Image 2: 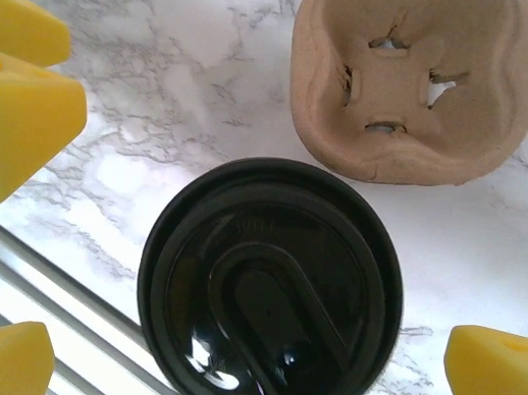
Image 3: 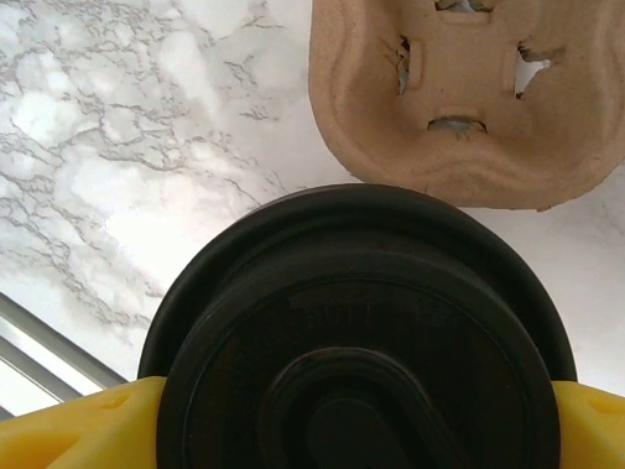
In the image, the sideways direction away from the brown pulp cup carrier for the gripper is left.
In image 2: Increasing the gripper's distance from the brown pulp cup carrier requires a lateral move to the left.
